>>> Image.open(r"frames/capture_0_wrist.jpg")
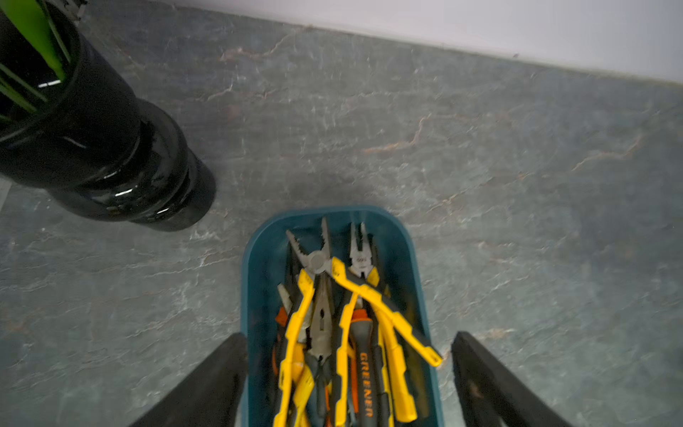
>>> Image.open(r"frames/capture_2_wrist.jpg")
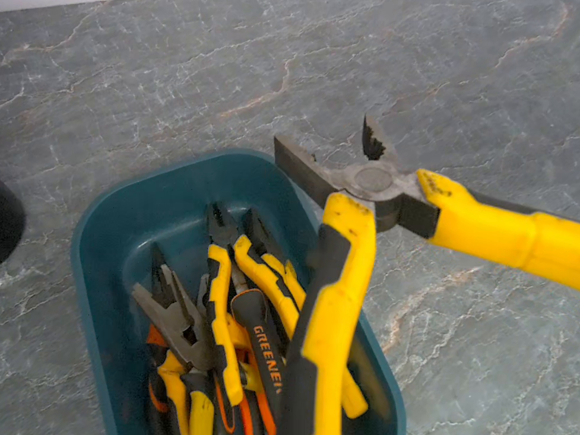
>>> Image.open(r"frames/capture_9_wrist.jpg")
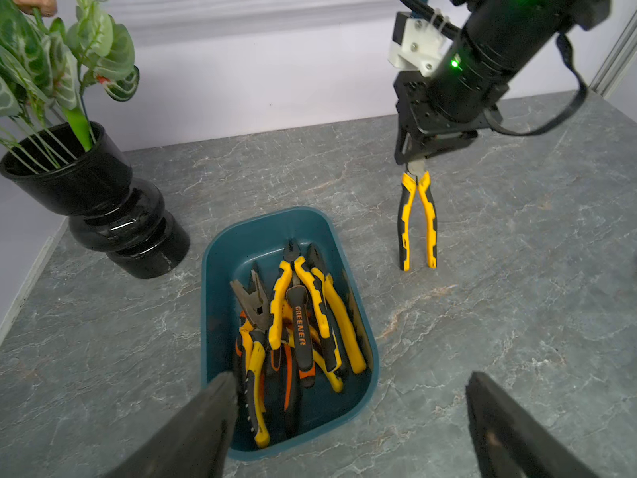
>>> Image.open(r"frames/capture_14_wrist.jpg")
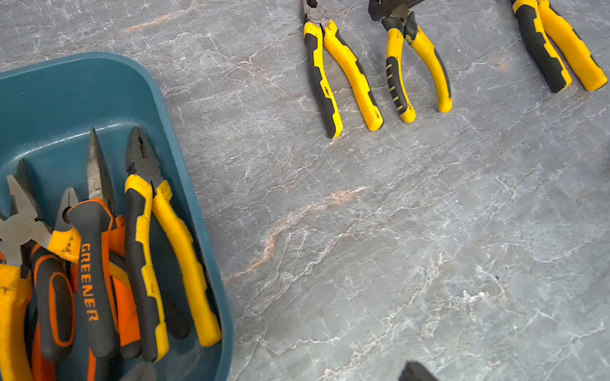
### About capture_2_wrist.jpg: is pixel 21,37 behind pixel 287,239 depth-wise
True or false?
true

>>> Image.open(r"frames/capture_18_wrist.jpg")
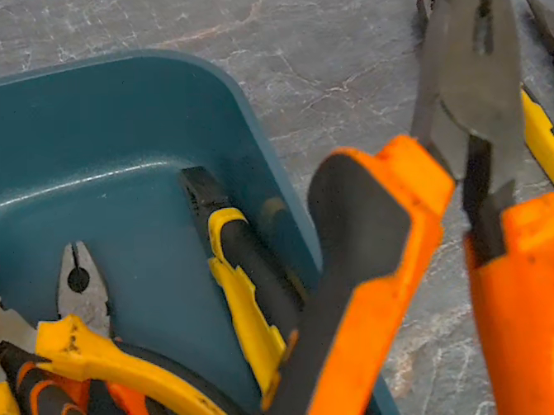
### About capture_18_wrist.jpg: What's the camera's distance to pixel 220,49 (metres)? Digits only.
0.388

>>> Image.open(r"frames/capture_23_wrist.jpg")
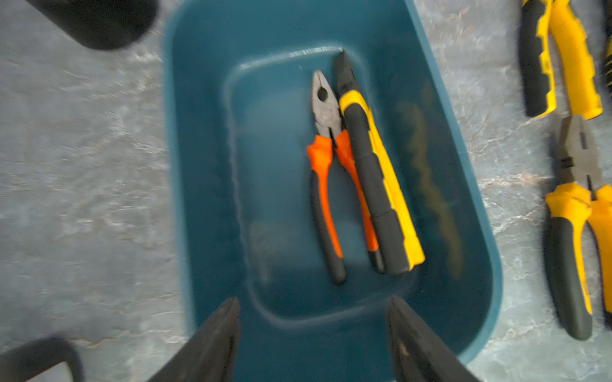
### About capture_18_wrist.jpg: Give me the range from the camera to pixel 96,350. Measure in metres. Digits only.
0.205

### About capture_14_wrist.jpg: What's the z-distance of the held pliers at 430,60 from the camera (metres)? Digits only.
0.311

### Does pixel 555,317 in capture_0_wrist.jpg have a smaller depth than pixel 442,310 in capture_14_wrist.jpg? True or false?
false

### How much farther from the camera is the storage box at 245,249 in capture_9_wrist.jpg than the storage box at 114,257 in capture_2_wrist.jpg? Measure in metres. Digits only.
0.081

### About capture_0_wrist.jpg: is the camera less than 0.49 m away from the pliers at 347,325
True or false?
true

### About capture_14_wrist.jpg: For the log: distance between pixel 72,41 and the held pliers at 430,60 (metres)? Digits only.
0.353

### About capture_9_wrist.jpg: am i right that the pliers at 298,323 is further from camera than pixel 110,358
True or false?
false

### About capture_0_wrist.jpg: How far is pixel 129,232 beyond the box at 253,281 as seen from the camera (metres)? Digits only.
0.047

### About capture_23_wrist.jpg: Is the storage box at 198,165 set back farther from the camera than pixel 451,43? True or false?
false

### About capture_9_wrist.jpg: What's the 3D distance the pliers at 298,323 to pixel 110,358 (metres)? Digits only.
0.254

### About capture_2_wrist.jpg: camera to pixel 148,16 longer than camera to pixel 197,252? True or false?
true

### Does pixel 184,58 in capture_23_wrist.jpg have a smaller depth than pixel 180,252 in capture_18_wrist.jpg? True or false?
true

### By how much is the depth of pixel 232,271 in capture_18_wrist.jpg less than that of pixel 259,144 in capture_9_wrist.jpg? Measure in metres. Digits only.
0.327

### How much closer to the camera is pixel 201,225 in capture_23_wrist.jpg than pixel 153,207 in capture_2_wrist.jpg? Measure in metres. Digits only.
0.188

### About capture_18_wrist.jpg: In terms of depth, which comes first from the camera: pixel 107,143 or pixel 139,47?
pixel 107,143

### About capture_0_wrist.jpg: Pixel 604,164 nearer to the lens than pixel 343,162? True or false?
false

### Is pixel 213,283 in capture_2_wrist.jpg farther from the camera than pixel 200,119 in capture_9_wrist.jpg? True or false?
false

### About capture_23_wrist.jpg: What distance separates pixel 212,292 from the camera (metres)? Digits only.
0.127

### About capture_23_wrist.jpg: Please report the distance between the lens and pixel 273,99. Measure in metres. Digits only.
0.196

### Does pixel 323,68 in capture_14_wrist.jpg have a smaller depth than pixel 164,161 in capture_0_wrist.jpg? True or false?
false

